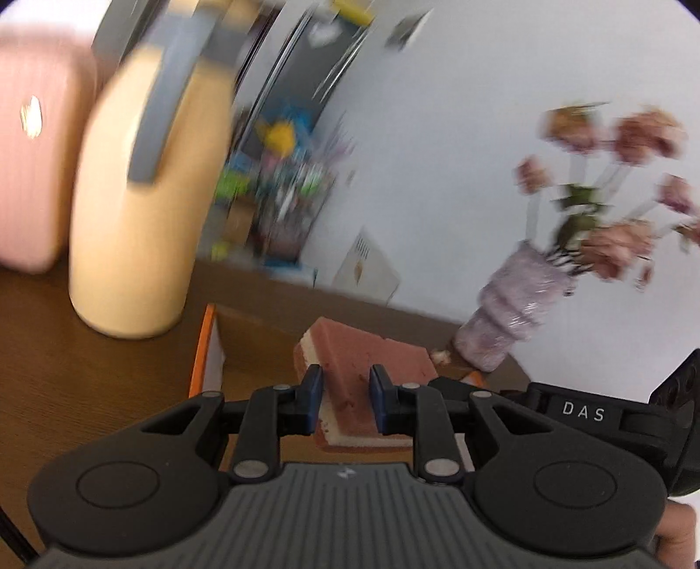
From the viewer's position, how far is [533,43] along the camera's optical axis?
0.759m

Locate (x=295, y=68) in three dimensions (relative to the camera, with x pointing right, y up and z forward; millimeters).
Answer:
(-435, 1824, 2189)

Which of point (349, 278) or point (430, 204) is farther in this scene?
point (349, 278)

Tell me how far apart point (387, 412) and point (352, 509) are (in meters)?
0.053

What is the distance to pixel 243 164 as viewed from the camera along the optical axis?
2473mm

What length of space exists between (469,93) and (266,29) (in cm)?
352.9

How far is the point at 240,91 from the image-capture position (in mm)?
3422

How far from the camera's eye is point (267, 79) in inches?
87.66

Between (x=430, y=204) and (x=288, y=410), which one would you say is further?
(x=430, y=204)

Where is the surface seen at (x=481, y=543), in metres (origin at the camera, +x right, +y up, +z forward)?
(0.021, -0.039, 0.036)

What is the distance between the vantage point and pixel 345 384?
14.0 cm

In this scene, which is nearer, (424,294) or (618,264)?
(618,264)

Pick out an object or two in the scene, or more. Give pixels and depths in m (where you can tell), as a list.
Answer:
- brown table (88, 372): 0.204 m
- pink suitcase (31, 166)
- sponge (372, 355)
- tall yellow jug (140, 197): 0.193 m

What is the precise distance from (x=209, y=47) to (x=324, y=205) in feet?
5.877

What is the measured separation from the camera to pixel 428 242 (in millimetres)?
1107

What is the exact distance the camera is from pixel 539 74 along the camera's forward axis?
75.0cm

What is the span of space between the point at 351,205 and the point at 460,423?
1.621 m

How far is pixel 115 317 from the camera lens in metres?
0.238
